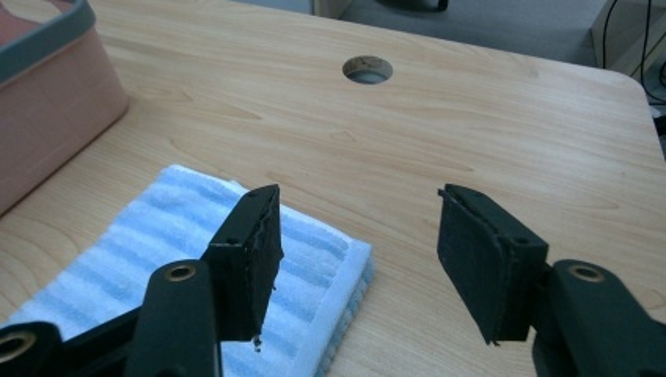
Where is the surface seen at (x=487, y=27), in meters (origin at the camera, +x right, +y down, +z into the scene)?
(0.692, -0.716, 1.512)

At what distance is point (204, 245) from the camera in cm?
19.7

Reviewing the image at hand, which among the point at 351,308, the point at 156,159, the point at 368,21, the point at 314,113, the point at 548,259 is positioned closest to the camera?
the point at 351,308

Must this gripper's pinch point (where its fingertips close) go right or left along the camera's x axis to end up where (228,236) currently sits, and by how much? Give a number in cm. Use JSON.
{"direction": "left", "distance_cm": 3.1}

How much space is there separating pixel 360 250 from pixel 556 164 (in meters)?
0.176

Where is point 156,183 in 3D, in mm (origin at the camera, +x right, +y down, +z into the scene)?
(-116, -3, 224)

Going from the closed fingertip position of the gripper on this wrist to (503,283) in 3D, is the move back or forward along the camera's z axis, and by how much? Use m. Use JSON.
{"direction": "back", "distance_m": 0.042}

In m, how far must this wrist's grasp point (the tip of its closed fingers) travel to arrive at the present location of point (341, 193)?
0.127

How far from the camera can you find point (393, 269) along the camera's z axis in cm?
20.4

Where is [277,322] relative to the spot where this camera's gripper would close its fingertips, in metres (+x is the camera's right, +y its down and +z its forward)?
(-0.037, 0.062, 0.060)

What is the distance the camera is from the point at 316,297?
175 mm

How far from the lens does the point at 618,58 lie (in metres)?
1.174

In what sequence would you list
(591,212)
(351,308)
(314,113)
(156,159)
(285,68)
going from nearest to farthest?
1. (351,308)
2. (591,212)
3. (156,159)
4. (314,113)
5. (285,68)

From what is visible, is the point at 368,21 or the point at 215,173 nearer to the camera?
the point at 215,173

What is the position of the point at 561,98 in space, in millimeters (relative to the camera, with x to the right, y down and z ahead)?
(205, -81, 303)

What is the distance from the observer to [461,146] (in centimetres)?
26.7

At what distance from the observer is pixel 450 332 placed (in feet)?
0.594

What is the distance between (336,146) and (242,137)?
77 millimetres

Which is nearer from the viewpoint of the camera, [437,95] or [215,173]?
[215,173]

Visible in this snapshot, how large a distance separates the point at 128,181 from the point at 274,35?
225mm

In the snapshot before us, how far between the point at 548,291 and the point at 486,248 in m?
0.014

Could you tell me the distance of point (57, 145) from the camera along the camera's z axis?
9.62 inches

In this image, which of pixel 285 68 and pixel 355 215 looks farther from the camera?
pixel 285 68

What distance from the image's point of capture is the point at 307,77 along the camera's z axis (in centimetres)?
32.5

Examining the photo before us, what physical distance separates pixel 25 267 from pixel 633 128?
1.481 feet

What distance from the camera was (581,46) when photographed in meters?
1.413

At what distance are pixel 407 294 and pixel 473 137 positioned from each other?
146 mm
